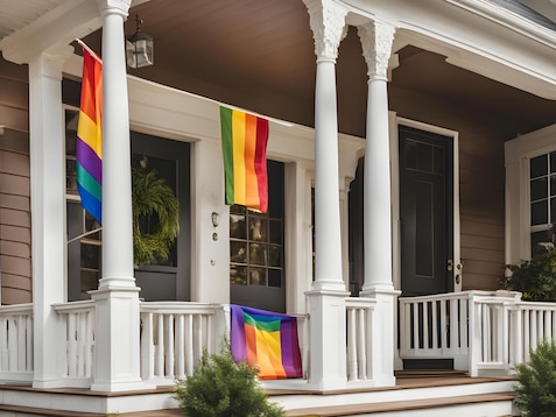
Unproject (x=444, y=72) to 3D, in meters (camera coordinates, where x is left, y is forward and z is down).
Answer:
(-1.65, 9.19, -1.35)

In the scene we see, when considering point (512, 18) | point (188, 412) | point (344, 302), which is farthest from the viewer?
point (512, 18)

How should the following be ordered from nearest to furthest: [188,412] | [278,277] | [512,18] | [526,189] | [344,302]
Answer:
1. [188,412]
2. [344,302]
3. [512,18]
4. [278,277]
5. [526,189]

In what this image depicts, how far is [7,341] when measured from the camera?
21.6 feet

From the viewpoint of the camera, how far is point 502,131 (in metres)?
10.8

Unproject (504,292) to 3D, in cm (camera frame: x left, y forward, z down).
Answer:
(-201, 825, 75)

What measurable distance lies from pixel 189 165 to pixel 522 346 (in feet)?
10.7

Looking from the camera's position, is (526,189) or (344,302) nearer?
(344,302)

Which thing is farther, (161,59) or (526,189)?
(526,189)

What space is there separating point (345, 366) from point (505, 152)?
5.42m

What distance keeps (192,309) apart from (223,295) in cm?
197

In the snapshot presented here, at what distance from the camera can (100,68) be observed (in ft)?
19.3

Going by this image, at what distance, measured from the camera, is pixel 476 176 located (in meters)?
10.5

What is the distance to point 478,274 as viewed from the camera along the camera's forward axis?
34.0 ft

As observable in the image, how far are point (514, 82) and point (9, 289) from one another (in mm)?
4553

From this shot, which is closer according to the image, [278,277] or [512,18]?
[512,18]

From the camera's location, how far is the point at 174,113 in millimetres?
7761

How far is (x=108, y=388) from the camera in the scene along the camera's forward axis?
5200mm

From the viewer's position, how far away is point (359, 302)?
6346 mm

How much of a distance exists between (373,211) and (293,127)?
7.51 ft

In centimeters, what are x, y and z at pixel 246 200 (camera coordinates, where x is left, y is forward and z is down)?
(21, 628, -5)

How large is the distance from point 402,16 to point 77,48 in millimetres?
2540

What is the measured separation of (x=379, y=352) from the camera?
254 inches
